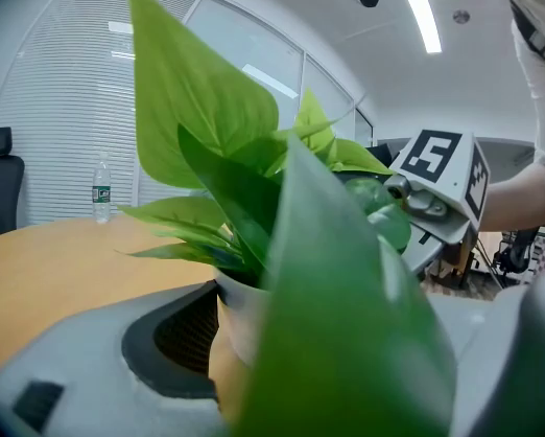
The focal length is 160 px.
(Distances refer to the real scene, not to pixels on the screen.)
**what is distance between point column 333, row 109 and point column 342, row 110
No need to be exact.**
~25 centimeters

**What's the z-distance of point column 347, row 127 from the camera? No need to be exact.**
~174 centimeters

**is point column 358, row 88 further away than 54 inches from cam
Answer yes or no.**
yes

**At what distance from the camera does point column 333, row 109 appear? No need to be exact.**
~152 centimeters

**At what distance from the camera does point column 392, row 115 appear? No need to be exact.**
~213 centimeters

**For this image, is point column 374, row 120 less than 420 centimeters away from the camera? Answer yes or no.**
yes

